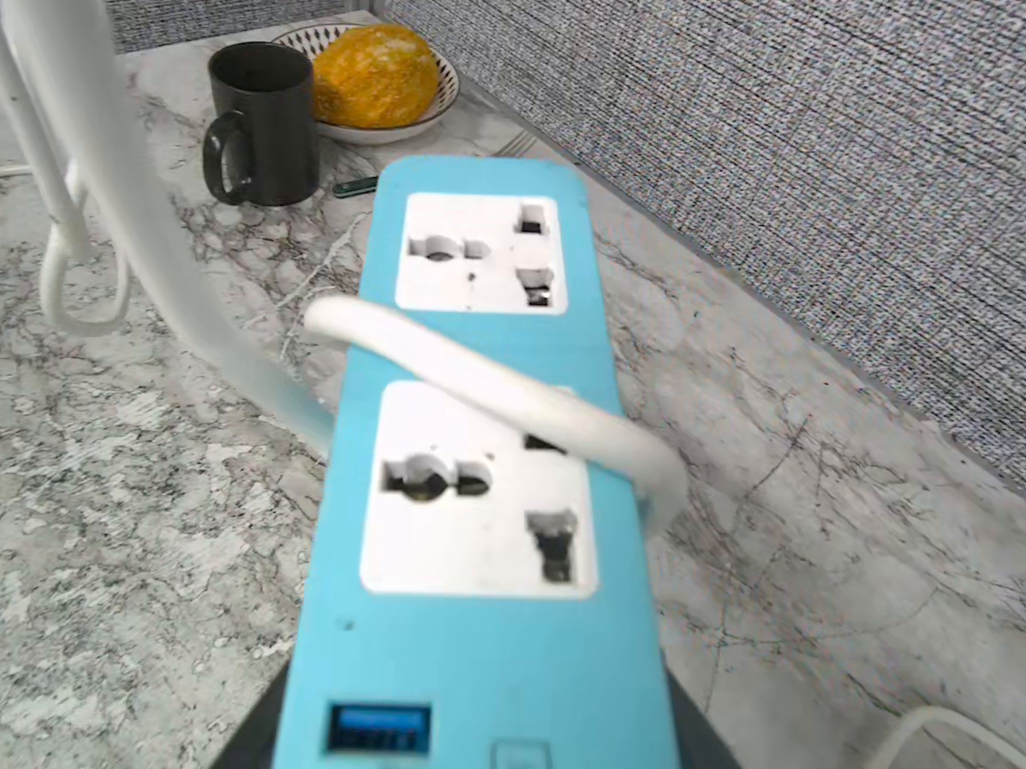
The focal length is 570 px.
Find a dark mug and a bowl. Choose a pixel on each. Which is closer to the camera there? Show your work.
Dark mug: at (265, 123), depth ≈ 46.7 cm
Bowl: at (438, 106), depth ≈ 60.6 cm
Comparison: 46.7 < 60.6
Closer to the camera: dark mug
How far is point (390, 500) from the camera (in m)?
0.08
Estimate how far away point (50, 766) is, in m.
0.26
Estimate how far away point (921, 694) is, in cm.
33.8
